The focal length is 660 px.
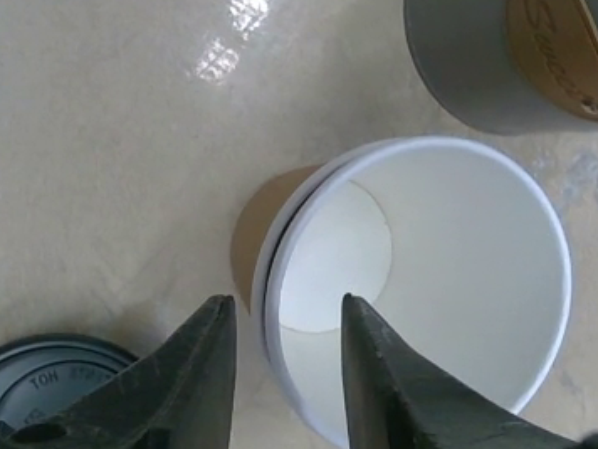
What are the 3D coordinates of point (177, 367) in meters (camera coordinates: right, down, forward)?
(-0.018, 0.021, 0.099)

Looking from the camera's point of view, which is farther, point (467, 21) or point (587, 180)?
point (587, 180)

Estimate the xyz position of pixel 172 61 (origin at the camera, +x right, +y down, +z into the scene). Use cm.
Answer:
(-4.8, -6.1, 24.9)

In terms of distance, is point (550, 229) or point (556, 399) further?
point (556, 399)

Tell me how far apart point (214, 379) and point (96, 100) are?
6.49 inches

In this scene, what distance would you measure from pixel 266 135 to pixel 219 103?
0.074 feet

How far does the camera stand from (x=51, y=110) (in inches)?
9.38

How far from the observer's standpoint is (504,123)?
269 millimetres

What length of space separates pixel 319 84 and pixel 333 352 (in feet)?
0.352

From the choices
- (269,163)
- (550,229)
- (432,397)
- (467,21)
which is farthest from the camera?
(269,163)

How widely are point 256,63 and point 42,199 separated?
3.77 inches

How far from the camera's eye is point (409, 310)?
234mm

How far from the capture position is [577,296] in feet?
1.051

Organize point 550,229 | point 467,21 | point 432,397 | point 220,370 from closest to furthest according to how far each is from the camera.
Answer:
point 432,397 < point 220,370 < point 550,229 < point 467,21

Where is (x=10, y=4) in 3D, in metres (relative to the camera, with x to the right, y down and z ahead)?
(-0.101, -0.077, 0.230)

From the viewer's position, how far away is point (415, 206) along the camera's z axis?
0.728 ft

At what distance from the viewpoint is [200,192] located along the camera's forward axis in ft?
0.847

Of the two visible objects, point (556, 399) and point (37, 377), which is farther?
point (556, 399)

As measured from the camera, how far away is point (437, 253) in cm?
22.3

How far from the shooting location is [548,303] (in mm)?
178

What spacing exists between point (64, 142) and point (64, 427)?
0.183 m

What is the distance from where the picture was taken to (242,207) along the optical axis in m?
0.264
